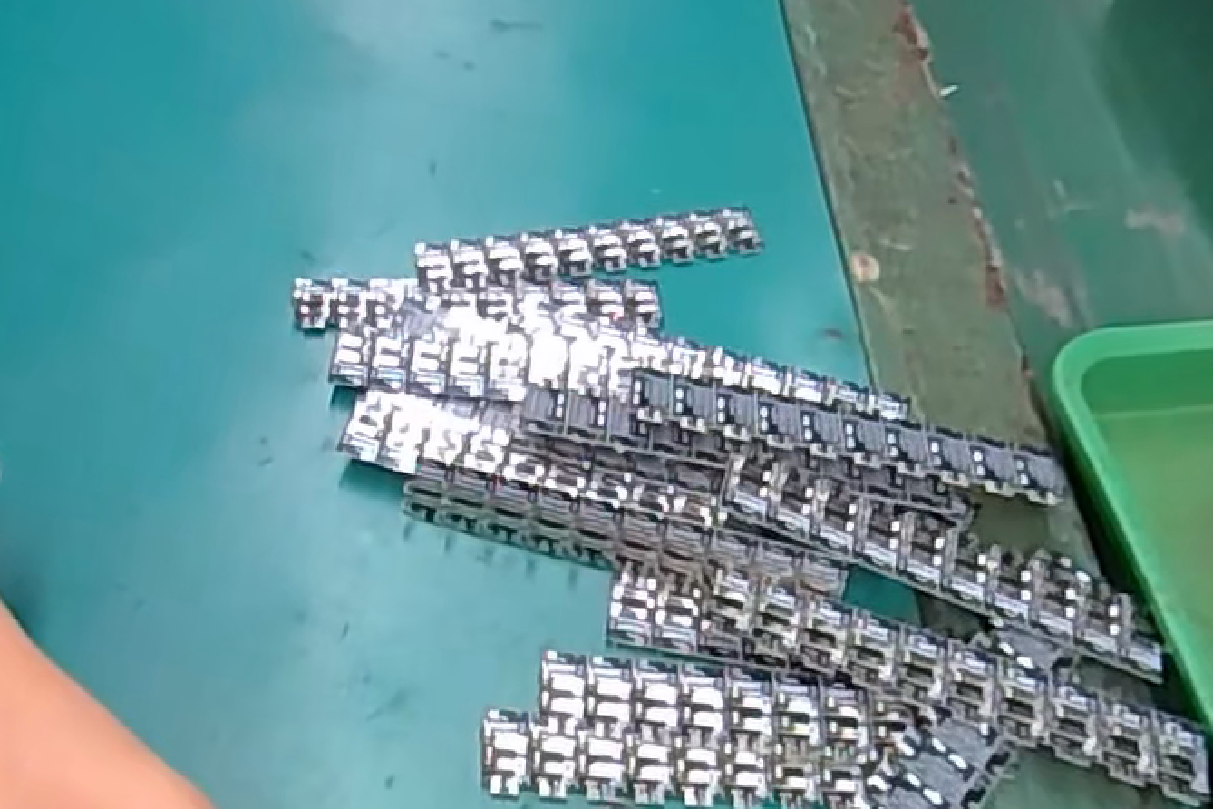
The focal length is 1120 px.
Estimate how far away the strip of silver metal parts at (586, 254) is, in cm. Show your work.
Opposite edges: (415, 271), (757, 232)
Actual size: about 10.6 cm
Size in the image = sqrt((757 - 415)^2 + (271 - 232)^2) = 344 px
Distance = focal length * actual size / size in the image = 1120 * 10.6 / 344 = 34.5 cm
